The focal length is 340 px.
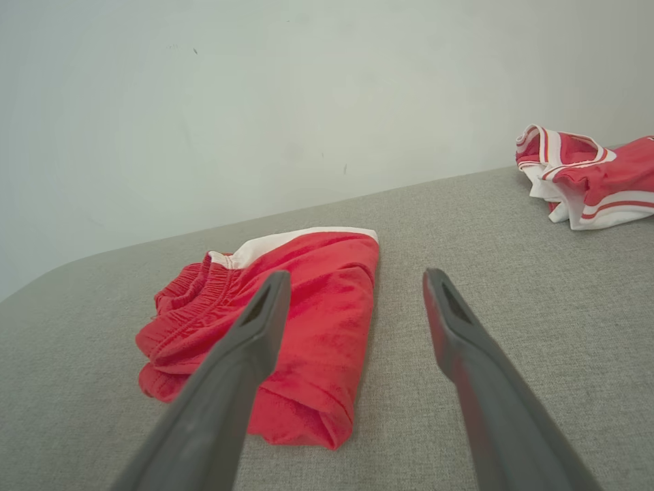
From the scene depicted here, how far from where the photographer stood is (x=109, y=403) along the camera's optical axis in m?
0.24

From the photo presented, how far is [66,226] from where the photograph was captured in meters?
0.82

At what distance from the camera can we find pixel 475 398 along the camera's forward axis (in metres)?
0.07

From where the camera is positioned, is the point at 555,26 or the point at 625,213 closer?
the point at 625,213

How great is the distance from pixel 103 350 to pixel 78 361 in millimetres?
21

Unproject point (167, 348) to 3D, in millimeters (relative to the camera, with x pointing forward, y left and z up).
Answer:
(216, 98, -64)

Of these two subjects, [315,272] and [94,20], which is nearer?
[315,272]

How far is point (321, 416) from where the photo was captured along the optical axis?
17.0 cm

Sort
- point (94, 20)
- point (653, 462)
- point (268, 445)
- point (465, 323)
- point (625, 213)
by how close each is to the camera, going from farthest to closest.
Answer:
point (94, 20) → point (625, 213) → point (268, 445) → point (653, 462) → point (465, 323)

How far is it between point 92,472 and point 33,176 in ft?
2.61

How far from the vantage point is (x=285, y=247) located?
0.29m

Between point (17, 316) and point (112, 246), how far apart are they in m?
0.45

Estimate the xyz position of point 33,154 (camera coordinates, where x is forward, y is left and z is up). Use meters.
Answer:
(0.758, 0.599, 0.185)

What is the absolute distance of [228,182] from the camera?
2.365ft

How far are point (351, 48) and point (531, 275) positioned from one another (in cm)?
50.2

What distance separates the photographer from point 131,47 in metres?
0.64

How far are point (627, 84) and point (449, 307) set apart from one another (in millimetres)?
683

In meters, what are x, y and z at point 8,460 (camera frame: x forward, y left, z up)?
(0.229, 0.214, -0.144)

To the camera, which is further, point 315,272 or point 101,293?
point 101,293

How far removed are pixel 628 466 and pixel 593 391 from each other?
37 millimetres

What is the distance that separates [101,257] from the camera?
498 millimetres

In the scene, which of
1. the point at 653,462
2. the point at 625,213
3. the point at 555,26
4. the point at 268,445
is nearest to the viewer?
the point at 653,462

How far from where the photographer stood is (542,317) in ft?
0.65
